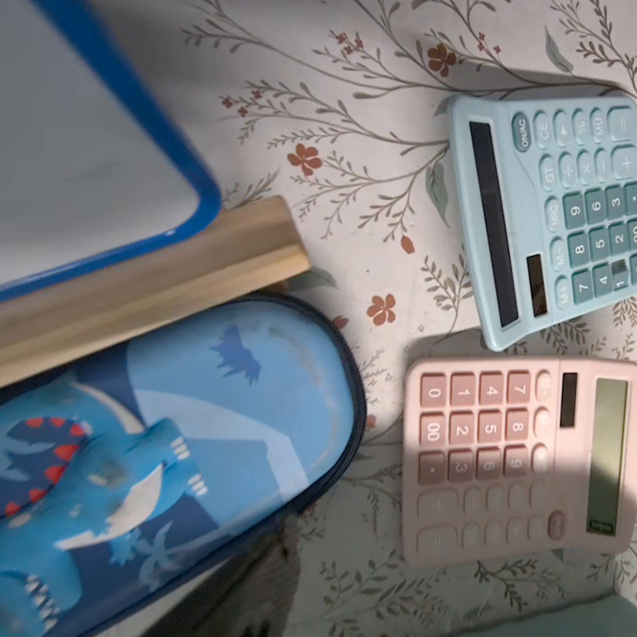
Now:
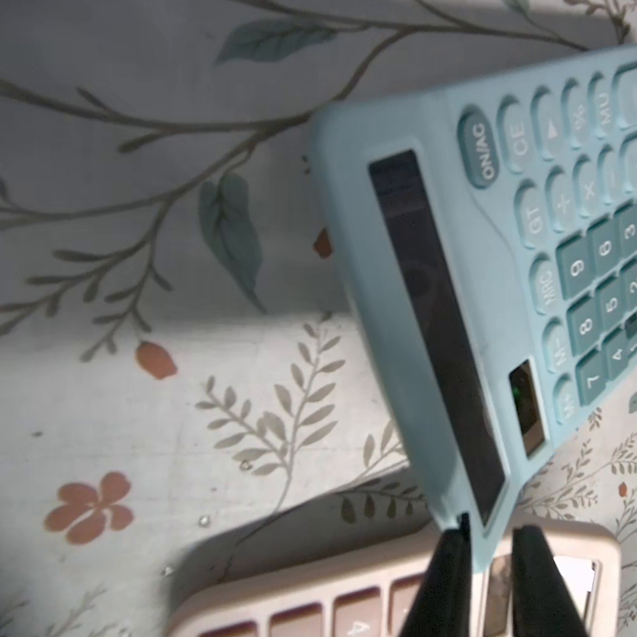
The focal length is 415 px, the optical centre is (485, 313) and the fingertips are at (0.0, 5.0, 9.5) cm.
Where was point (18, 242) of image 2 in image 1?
[368, 191]
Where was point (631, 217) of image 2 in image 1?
[618, 194]
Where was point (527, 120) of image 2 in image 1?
[549, 123]
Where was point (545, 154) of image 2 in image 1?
[559, 143]
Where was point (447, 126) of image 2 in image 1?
[507, 118]
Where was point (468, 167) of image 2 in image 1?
[515, 139]
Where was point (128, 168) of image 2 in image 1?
[402, 161]
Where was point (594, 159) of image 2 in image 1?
[592, 153]
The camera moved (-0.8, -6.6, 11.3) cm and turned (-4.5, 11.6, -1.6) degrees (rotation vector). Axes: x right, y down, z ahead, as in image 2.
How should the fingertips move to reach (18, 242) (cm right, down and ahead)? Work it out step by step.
Match in image 1: (368, 191)
Lens distortion: small
Without the rotation = (368, 191) rotated by (4.5, -11.6, 1.6) degrees = (270, 138)
Parallax in x = 270 - 18 = 252 px
Pixels from centre = 270 - 485 = -215 px
Depth = (focal length · move right - pixels from centre · move ahead) / parallax = (415 · (-0.8) - (-215) · 11.3) / 252 = (-332 - (-2429.5)) / 252 = 2097.5 / 252 = 8.3 cm
Right of the camera = (x - centre x) · depth / focal length = (18 - 485) · 8.3 / 415 = -9.3 cm
Down from the camera = (y - centre y) · depth / focal length = (242 - 313) · 8.3 / 415 = -1.4 cm
Offset = (right, down, depth) - fingertips = (-9.3, -1.4, 8.3) - (0.0, 5.0, 9.5) = (-9.3, -6.4, -1.2) cm
Between the fingers? no
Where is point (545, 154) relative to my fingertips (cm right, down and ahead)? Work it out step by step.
Match in image 1: (559, 143)
Lens distortion: small, but non-square pixels can throw off triangulation
Depth ≈ 11.5 cm
Right of the camera ≈ 1.7 cm
Down from the camera ≈ -4.1 cm
Offset = (right, down, depth) - fingertips = (1.7, -4.1, 11.5) - (0.0, 5.0, 9.5) = (1.7, -9.1, 2.0) cm
Between the fingers? no
